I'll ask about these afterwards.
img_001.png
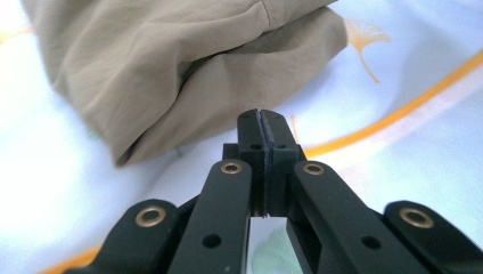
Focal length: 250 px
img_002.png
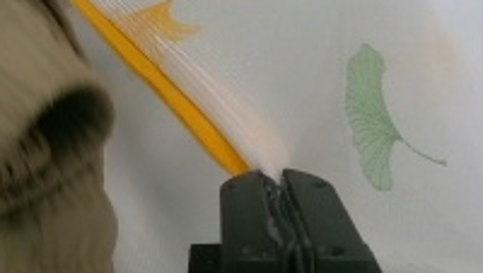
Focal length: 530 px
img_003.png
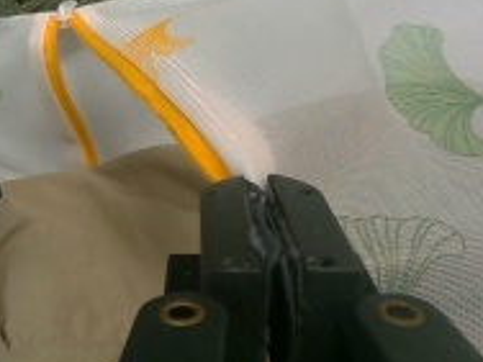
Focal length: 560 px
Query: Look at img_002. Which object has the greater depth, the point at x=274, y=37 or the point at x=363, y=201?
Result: Looks like the point at x=274, y=37.
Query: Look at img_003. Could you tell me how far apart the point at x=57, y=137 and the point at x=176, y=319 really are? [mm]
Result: Straight line: 215 mm.
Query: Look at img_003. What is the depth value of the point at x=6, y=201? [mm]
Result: 219 mm or so.
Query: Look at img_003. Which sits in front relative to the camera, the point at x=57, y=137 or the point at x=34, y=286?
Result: Closer: the point at x=34, y=286
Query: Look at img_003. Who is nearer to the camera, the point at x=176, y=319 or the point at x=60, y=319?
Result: It looks like the point at x=176, y=319 is nearer.
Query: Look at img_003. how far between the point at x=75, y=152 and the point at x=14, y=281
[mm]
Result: Somewhere around 81 mm.
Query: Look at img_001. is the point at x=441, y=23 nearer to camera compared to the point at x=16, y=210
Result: no
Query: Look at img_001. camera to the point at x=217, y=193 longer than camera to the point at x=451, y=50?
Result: no
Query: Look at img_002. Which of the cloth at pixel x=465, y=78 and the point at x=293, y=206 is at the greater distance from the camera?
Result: The cloth at pixel x=465, y=78, it's more distant.
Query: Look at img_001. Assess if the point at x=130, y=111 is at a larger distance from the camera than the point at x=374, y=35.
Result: no
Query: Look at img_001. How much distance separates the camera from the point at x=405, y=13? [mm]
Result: About 224 mm from the camera.
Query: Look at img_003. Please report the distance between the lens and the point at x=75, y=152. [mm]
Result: Estimated at 269 mm.
